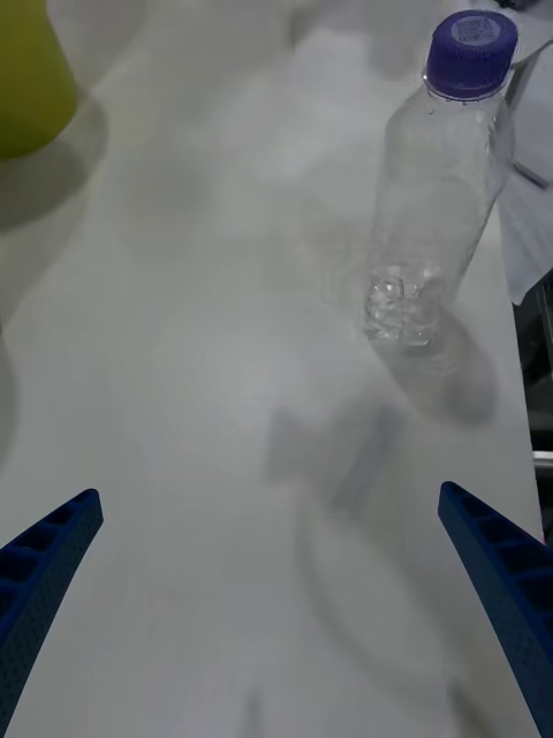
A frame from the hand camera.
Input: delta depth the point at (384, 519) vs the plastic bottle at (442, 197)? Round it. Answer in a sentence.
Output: The front-to-back separation from the plastic bottle at (442, 197) back to the point at (384, 519) is 9 centimeters.
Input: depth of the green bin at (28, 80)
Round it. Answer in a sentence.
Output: Along the camera's viewing axis, the green bin at (28, 80) is 43 centimeters out.
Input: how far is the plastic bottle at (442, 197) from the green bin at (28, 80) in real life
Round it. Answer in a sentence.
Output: The vector from the green bin at (28, 80) to the plastic bottle at (442, 197) has a length of 43 centimeters.
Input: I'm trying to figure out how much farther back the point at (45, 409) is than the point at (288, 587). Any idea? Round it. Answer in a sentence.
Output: The range offset of the point at (45, 409) beyond the point at (288, 587) is 7 centimeters.
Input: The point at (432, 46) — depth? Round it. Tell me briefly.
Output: The depth of the point at (432, 46) is 17 centimeters.
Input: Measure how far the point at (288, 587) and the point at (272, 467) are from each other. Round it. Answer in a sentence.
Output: The vector from the point at (288, 587) to the point at (272, 467) has a length of 8 centimeters.
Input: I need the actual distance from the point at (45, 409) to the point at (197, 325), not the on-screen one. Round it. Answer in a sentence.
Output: From the point at (45, 409) to the point at (197, 325) it is 14 centimeters.
